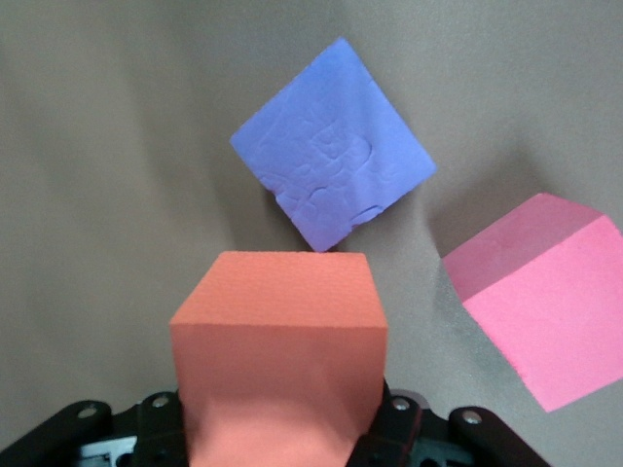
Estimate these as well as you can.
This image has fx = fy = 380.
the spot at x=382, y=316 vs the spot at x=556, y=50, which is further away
spot at x=556, y=50
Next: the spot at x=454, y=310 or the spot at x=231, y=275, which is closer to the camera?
spot at x=231, y=275
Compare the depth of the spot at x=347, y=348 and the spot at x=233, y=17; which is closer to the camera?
spot at x=347, y=348
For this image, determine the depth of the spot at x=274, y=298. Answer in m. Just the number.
0.113
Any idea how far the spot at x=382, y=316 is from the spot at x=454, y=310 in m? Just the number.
0.123
